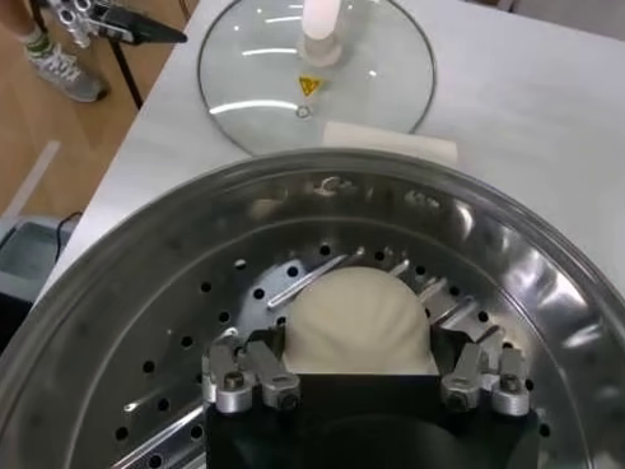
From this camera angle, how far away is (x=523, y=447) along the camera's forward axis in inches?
5.06

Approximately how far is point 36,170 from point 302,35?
119.7 centimetres

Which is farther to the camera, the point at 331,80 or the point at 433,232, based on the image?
the point at 331,80

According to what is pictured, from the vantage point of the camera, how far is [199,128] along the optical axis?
0.482 m

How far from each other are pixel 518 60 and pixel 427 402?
51.4 cm

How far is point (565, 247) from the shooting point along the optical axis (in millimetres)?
192

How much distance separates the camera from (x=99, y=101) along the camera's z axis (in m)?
1.415

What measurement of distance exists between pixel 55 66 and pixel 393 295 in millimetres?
1409

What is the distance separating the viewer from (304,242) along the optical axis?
0.884ft

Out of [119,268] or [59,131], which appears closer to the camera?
[119,268]

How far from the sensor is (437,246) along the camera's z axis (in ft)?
0.861

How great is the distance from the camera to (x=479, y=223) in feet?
0.723

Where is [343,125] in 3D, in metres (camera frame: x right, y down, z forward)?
(0.018, -0.063, 0.246)

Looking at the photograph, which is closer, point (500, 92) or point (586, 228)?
point (586, 228)

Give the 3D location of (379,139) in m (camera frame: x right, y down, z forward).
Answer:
(0.039, -0.055, 0.242)

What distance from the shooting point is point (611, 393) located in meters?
0.189

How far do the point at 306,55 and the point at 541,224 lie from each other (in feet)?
1.178

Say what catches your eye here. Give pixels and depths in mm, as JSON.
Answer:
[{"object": "tray", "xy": [182, 368], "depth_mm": 243}, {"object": "cream-white baozi", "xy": [359, 319], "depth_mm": 227}]
